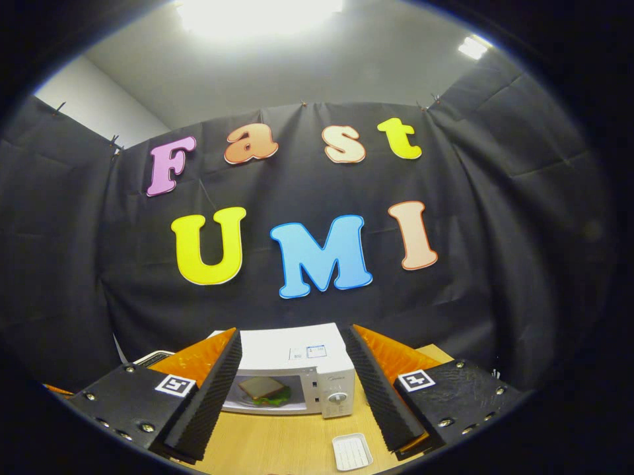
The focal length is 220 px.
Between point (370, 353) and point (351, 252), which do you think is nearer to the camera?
point (370, 353)

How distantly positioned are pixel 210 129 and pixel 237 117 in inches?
5.60

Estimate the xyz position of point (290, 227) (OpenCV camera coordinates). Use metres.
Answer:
(-0.096, -0.042, 0.754)

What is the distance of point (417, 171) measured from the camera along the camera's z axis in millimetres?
837

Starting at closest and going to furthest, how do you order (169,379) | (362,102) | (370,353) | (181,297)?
(169,379) → (370,353) → (181,297) → (362,102)

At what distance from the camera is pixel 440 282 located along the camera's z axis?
75.5 cm

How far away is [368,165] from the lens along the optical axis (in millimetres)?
826

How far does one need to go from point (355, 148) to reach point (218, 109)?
1805 millimetres

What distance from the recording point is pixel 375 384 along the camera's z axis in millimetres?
78

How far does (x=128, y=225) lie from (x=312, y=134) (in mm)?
928

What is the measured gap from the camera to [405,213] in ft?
2.65

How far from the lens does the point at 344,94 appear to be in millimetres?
1722

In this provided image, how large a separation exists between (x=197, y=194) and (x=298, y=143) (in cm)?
47.4

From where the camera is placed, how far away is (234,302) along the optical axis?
2.246 feet

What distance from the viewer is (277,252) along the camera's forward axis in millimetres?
737

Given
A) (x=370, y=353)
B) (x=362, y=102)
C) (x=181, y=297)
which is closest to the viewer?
(x=370, y=353)

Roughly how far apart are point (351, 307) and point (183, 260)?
2.153 ft

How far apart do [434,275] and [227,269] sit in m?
0.81

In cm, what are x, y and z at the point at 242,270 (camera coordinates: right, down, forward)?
(-26.4, 13.2, 70.6)

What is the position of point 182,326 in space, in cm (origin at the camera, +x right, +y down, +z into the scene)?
(-51.2, 40.0, 62.8)

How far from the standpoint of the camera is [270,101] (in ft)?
5.68

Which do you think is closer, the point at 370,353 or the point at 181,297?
the point at 370,353

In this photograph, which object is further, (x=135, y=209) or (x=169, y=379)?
(x=135, y=209)
